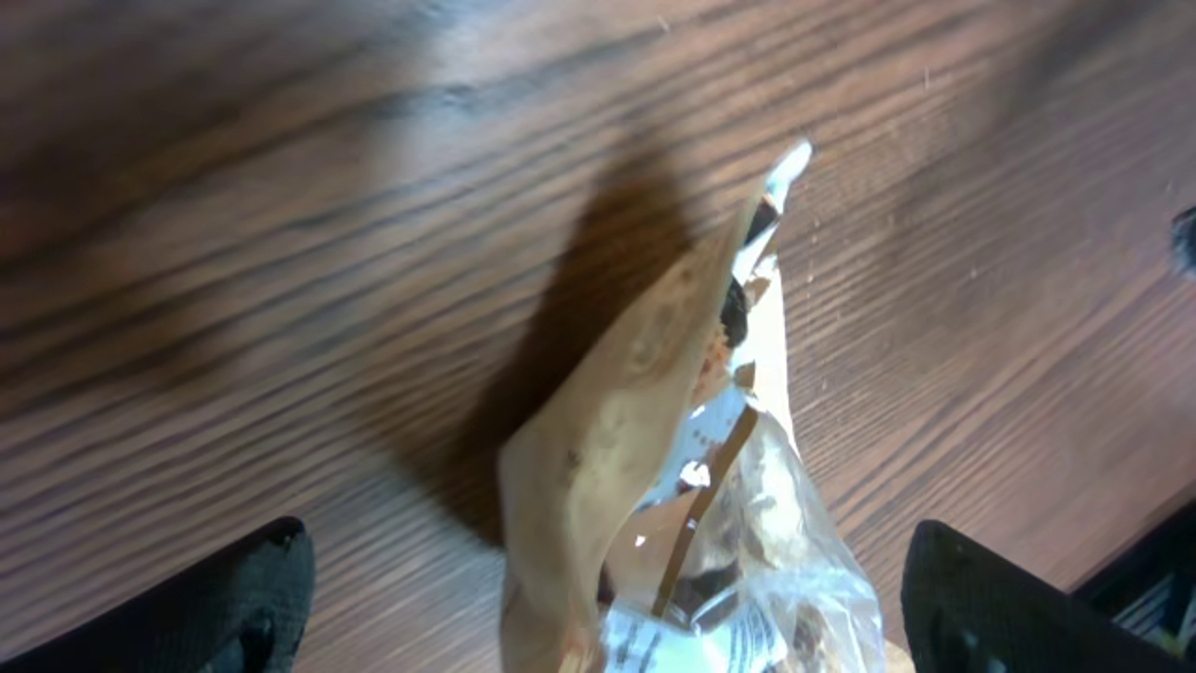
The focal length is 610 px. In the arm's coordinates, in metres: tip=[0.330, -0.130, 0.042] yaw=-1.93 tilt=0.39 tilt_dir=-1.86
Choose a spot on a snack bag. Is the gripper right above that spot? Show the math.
Snack bag: pixel (683, 571)
Where the gripper would land: (569, 504)
Gap right in the image: about 0.017 m
Gap up in the image: about -0.010 m
Image right, in the arm's axes = (cos(yaw), sin(yaw)) = (cos(-1.93), sin(-1.93)) = (-0.352, -0.936)
Image up, in the arm's axes = (-sin(yaw), cos(yaw)) = (0.936, -0.352)
Move = gap right * image right + gap up * image up = 0.017 * (-0.352, -0.936) + (-0.010) * (0.936, -0.352) = (-0.015, -0.012) m
New position = tip + move = (0.330, -0.130) + (-0.015, -0.012) = (0.315, -0.142) m
Length of the move = sqrt((-0.015)^2 + (-0.012)^2) = 0.019 m
Lined up (within 0.02 m)? 0.019 < 0.02, so yes
